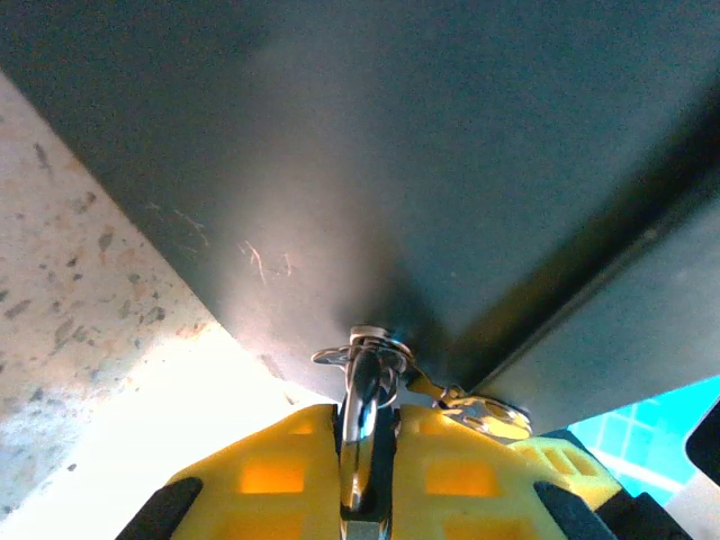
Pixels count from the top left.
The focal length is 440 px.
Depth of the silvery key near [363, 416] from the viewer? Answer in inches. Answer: It's about 2.7 in away.
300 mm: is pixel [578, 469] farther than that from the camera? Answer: No.
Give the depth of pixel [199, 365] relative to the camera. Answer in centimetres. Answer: The depth is 10.8 cm.
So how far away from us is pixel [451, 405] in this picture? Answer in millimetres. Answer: 87 mm.
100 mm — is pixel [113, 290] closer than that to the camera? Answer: Yes.
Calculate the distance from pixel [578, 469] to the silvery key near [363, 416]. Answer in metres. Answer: Straight line: 0.125 m.
